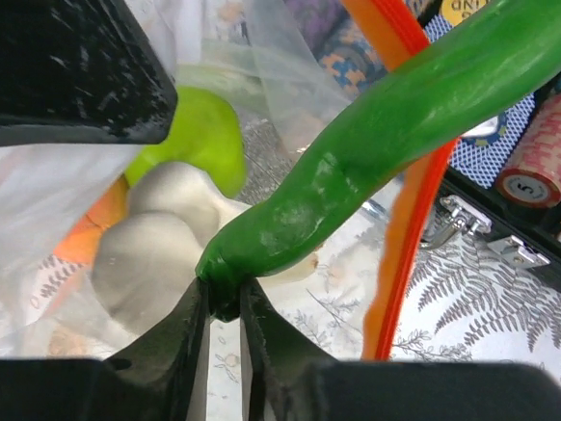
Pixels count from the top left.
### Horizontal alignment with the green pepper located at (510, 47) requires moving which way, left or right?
right

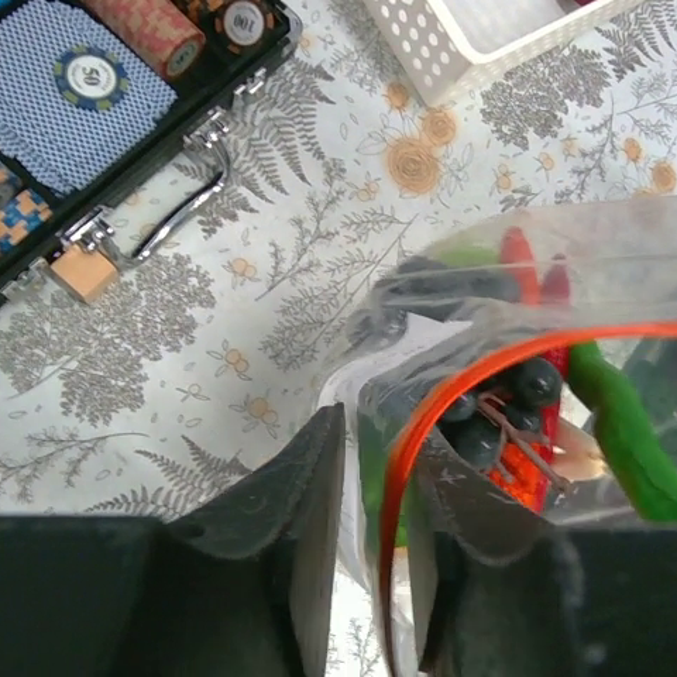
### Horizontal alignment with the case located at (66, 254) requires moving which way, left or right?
left

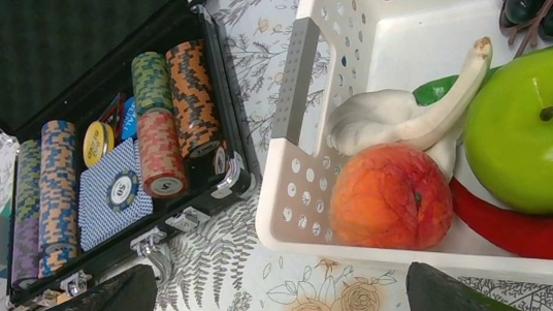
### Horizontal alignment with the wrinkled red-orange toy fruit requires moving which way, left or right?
right

